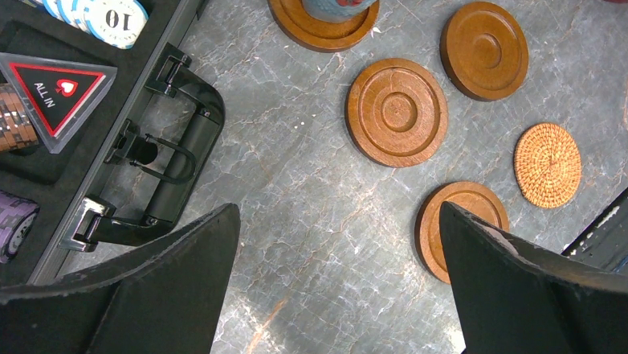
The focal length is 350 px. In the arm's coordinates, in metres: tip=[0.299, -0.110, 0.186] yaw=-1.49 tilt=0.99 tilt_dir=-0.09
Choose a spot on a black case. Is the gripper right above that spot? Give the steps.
Black case: pixel (60, 179)
Spot straight below the gripper: (290, 203)
Error right in the image ≈ -0.158 m
Error up in the image ≈ 0.017 m
Image right, in the arm's axes = (cos(yaw), sin(yaw)) = (cos(-1.49), sin(-1.49)) = (0.081, -0.997)
Image up, in the arm's axes = (-sin(yaw), cos(yaw)) = (0.997, 0.081)
Move = error right × image right + error up × image up = -0.158 × (0.081, -0.997) + 0.017 × (0.997, 0.081) = (0.004, 0.159) m
Goal = tip + move = (0.299, -0.110) + (0.004, 0.159) = (0.303, 0.049) m
Length of the move = √(0.004² + 0.159²) = 0.159 m
Lined up (within 0.02 m)? 0.159 ≥ 0.02, so no
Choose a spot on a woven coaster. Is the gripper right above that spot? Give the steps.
Woven coaster: pixel (548, 166)
Spot straight below the gripper: (290, 203)
Error right in the image ≈ 0.299 m
Error up in the image ≈ 0.040 m
Image right, in the arm's axes = (cos(yaw), sin(yaw)) = (cos(-1.49), sin(-1.49)) = (0.081, -0.997)
Image up, in the arm's axes = (-sin(yaw), cos(yaw)) = (0.997, 0.081)
Move = error right × image right + error up × image up = 0.299 × (0.081, -0.997) + 0.040 × (0.997, 0.081) = (0.064, -0.295) m
Goal = tip + move = (0.299, -0.110) + (0.064, -0.295) = (0.363, -0.405) m
Length of the move = √(0.064² + (-0.295)²) = 0.302 m
Lined up (within 0.02 m)? 0.302 ≥ 0.02, so no
